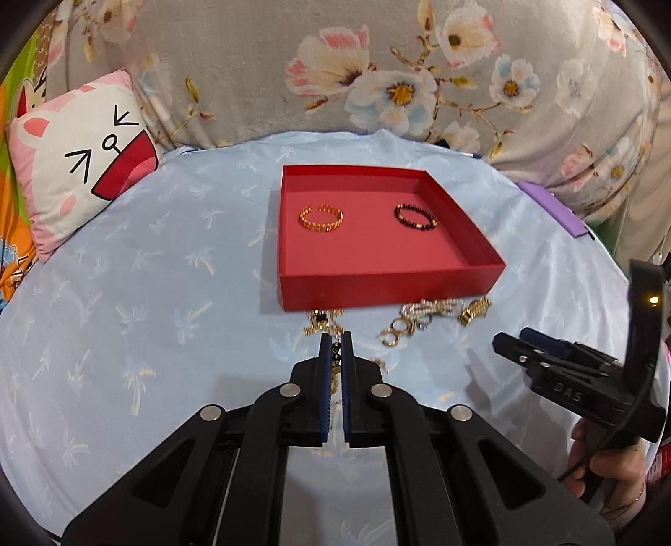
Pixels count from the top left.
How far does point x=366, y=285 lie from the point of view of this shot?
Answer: It's roughly 0.228 m from the lens.
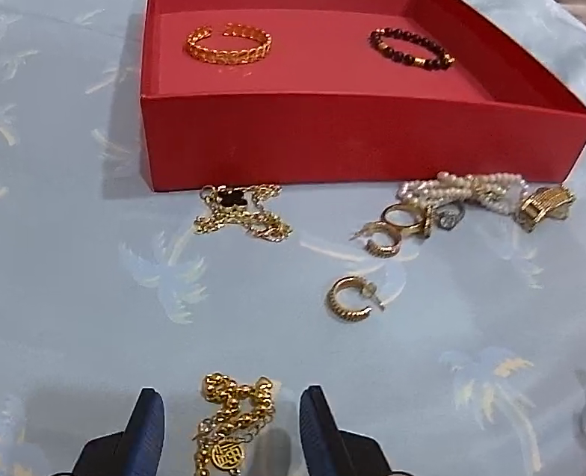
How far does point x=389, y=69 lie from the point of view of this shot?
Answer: It's roughly 0.313 m from the lens.
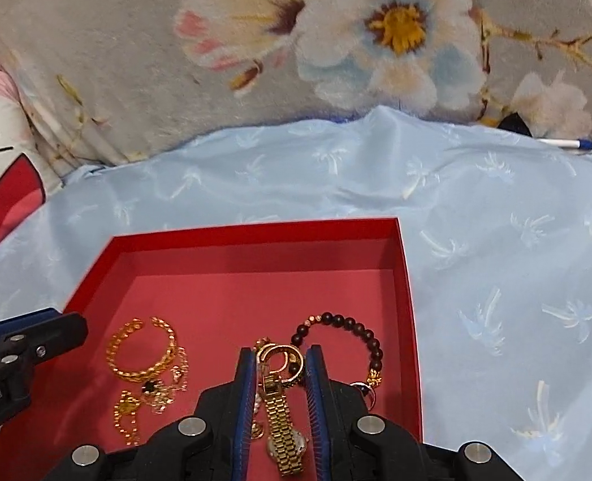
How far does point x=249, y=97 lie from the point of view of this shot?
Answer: It's roughly 0.437 m from the lens.
